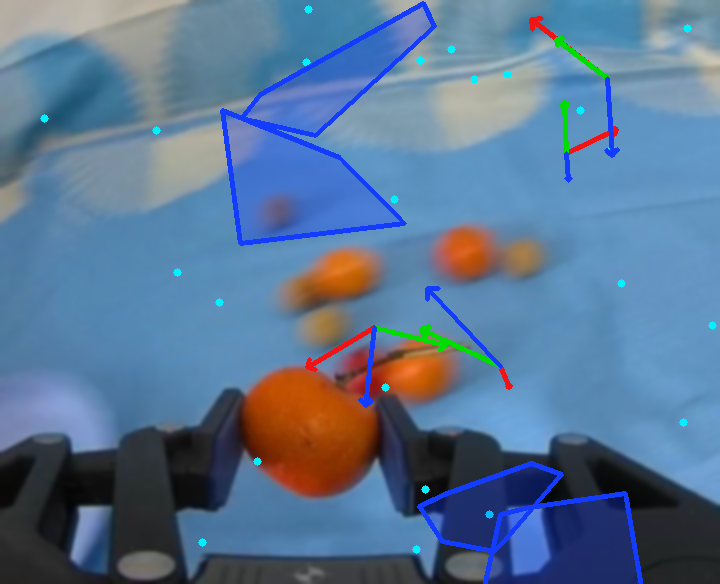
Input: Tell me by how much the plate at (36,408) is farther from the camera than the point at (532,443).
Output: ~6.6cm
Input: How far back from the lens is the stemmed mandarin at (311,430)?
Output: ~11.9cm
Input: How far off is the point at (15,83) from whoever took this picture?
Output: ~53.2cm
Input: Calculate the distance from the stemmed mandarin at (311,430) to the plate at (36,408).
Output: ~32.2cm
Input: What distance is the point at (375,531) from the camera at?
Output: ~26.6cm
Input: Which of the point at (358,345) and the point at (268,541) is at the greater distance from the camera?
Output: The point at (358,345)
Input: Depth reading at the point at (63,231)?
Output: ~50.9cm
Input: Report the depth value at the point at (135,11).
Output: ~51.6cm
